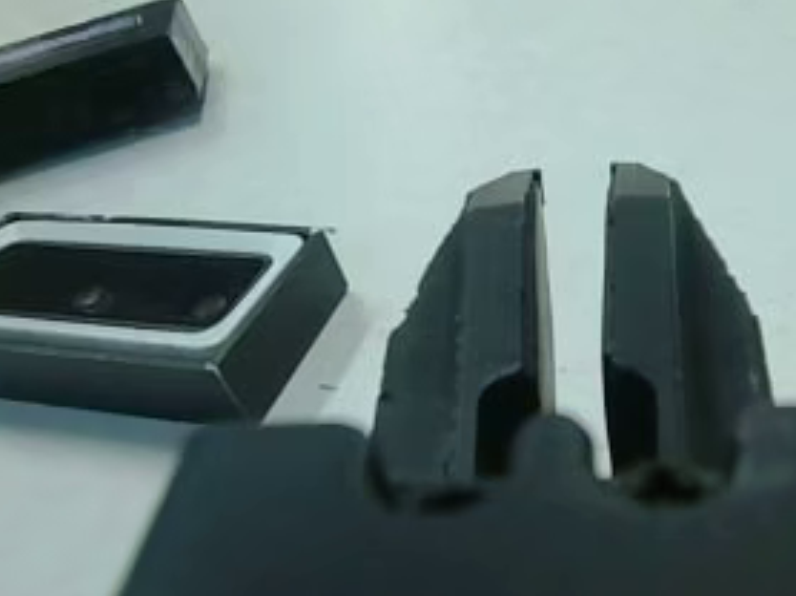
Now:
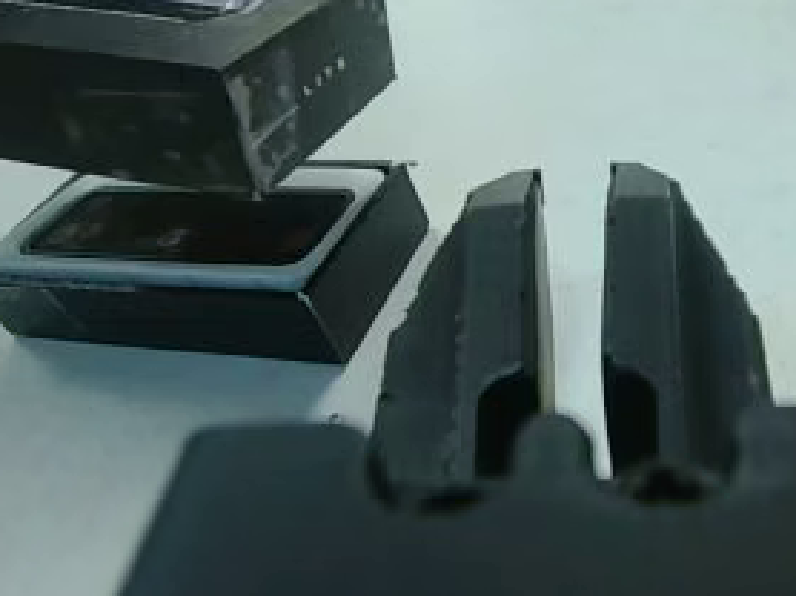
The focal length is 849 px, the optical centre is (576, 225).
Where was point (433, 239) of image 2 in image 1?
[352, 302]
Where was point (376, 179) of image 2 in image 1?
[295, 244]
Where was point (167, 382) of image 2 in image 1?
[77, 442]
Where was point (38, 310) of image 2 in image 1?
out of view
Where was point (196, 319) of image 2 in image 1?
[108, 381]
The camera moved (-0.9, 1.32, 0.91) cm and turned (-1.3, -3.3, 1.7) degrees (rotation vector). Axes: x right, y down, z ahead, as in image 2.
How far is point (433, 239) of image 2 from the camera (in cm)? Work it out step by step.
In image 1: (352, 302)
Lens distortion: small
Corrected for the turn = (352, 302) rotated by (1.3, 3.3, -1.7) degrees = (406, 288)
Shift in y = 288 - 239 = 49 px
Pixels from centre = 288 - 225 = 63 px
Depth = (focal length × move down - pixels from centre × move ahead) / shift = (849 × 1.32 - 63 × 0.91) / 49 = (1120.68 - 57.33) / 49 = 1063.35 / 49 = 21.7 cm
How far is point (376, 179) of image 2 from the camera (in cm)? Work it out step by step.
In image 1: (295, 244)
Lens distortion: small
Corrected for the turn = (295, 244) rotated by (1.3, 3.3, -1.7) degrees = (349, 232)
Shift in y = 232 - 179 = 53 px
Pixels from centre = 232 - 225 = 7 px
Depth = (focal length × move down - pixels from centre × move ahead) / shift = (849 × 1.32 - 7 × 0.91) / 53 = (1120.68 - 6.37) / 53 = 1114.31 / 53 = 21.0 cm
